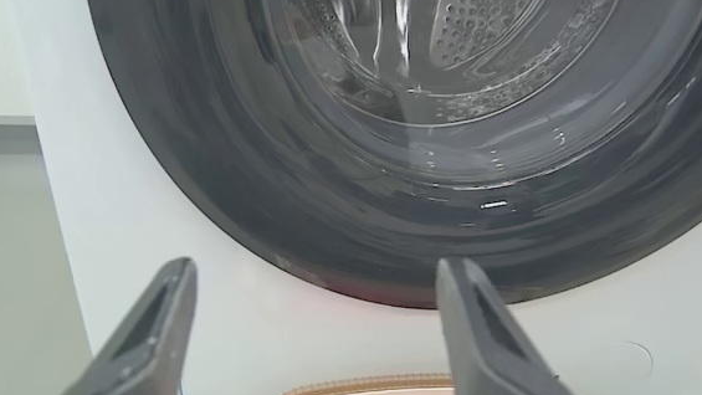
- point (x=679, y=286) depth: 56.2 centimeters.
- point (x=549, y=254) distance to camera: 47.7 centimeters.
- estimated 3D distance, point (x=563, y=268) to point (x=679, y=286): 15.6 centimeters.
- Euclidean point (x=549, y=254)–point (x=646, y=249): 8.4 centimeters.
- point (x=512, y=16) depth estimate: 45.7 centimeters.
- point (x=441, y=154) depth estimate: 46.3 centimeters.
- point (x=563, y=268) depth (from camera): 48.3 centimeters.
